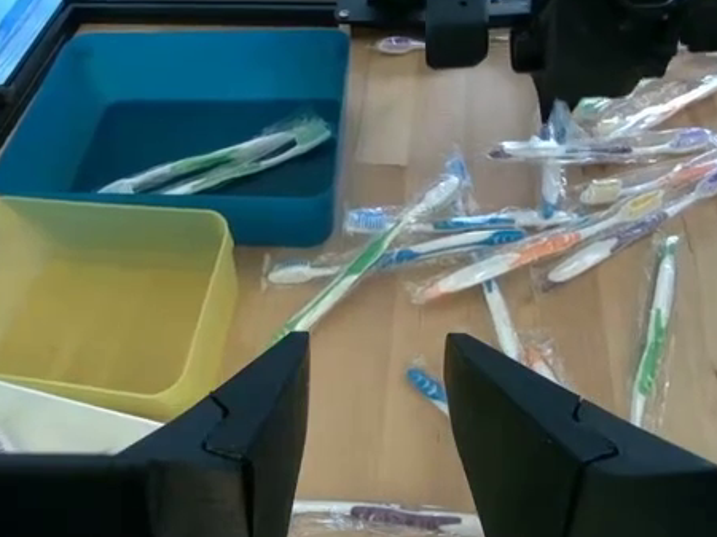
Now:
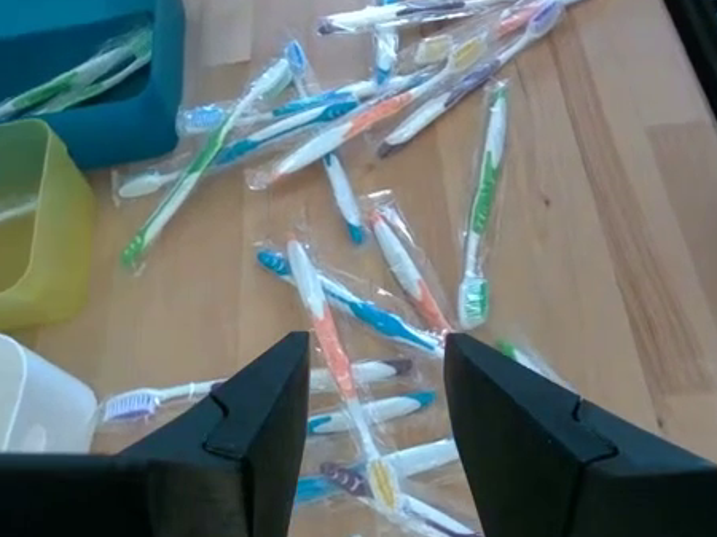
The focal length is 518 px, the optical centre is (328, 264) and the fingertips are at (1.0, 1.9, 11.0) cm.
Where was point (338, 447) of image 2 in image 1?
out of view
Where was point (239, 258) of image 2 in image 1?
[386, 370]
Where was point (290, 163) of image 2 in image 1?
[452, 282]
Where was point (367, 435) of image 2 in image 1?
out of view
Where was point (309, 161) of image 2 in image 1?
[471, 284]
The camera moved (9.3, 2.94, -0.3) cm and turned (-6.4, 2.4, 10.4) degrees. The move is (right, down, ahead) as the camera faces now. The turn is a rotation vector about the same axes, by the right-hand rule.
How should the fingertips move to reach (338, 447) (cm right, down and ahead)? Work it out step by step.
Match in image 1: out of view, so can't triangulate
Estimated depth ≈ 28.6 cm
Right of the camera = (x − centre x) × depth / focal length = (338 − 328) × 28.6 / 518 = 0.6 cm
Down from the camera = (y − centre y) × depth / focal length = (447 − 264) × 28.6 / 518 = 10.1 cm
Offset = (right, down, depth) − fingertips = (0.6, 10.1, 28.6) − (1.0, 1.9, 11.0) = (-0.4, 8.2, 17.6) cm
Would the fingertips close on that exact spot? no
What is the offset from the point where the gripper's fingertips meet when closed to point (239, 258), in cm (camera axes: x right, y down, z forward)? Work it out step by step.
Match in image 1: (386, 370)
Lens distortion: small
With the camera's turn undone = (386, 370) rotated by (6.4, -2.4, -10.4) degrees = (376, 301)
Parallax in x = 376 − 239 = 137 px
Pixels from centre = 376 − 328 = 48 px
Depth = (focal length × move right − pixels from centre × move ahead) / parallax = (518 × 9.3 − 48 × (-0.3)) / 137 = (4817.4 − (-14.4)) / 137 = 4831.8 / 137 = 35.3 cm
Right of the camera = (x − centre x) × depth / focal length = (239 − 328) × 35.3 / 518 = -6.1 cm
Down from the camera = (y − centre y) × depth / focal length = (258 − 264) × 35.3 / 518 = -0.4 cm
Offset = (right, down, depth) − fingertips = (-6.1, -0.4, 35.3) − (1.0, 1.9, 11.0) = (-7.1, -2.3, 24.3) cm
Would the fingertips close on that exact spot? no
